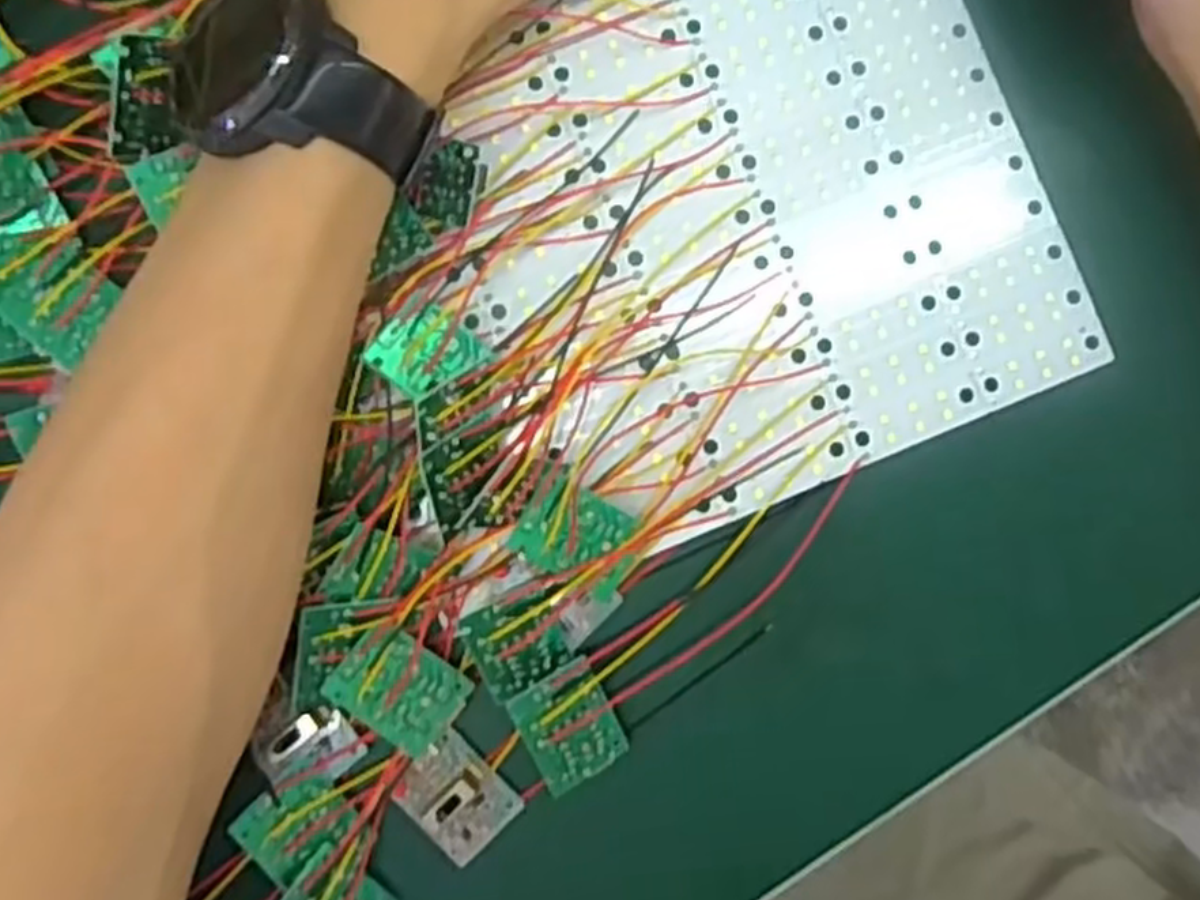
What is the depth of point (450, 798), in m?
0.301
